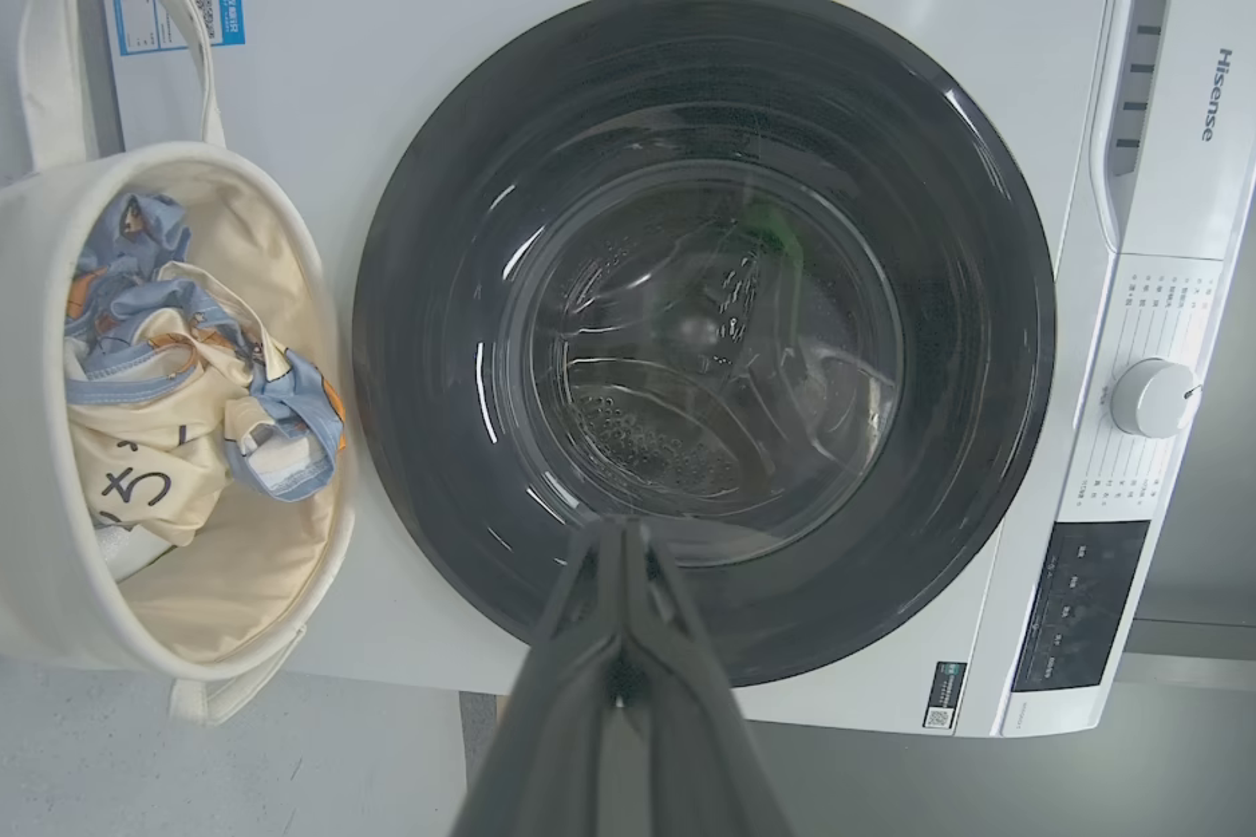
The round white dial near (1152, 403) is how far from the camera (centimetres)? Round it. 44 centimetres.
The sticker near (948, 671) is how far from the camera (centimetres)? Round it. 53 centimetres.
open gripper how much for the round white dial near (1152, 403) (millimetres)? 54 millimetres.
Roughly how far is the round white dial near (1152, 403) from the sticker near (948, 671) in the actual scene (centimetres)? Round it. 25 centimetres.
